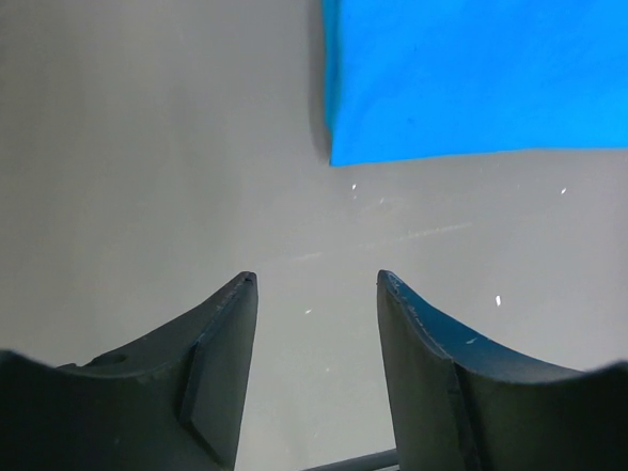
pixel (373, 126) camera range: 25 cm.
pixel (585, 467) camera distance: 4 cm.
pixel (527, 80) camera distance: 25 cm.
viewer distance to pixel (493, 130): 26 cm.
